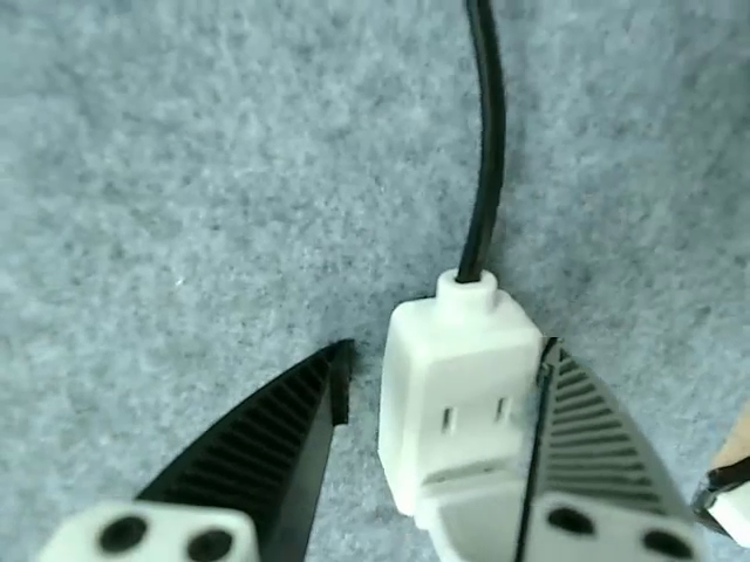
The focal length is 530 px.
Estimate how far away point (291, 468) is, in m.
0.091
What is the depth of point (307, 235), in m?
0.100
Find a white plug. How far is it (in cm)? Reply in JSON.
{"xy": [464, 345], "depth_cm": 9.8}
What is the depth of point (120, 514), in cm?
7.4
